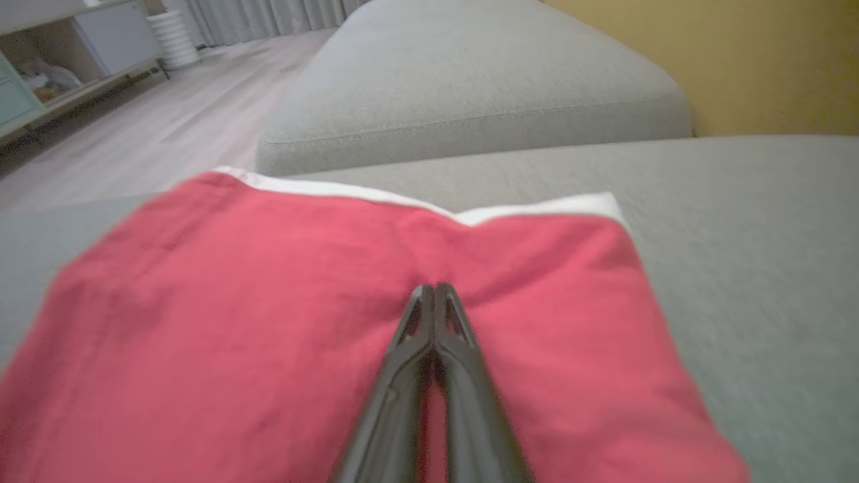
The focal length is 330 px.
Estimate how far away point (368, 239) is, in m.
0.125
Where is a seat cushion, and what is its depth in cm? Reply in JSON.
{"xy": [443, 78], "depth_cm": 40.4}
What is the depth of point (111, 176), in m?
1.199
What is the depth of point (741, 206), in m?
0.155
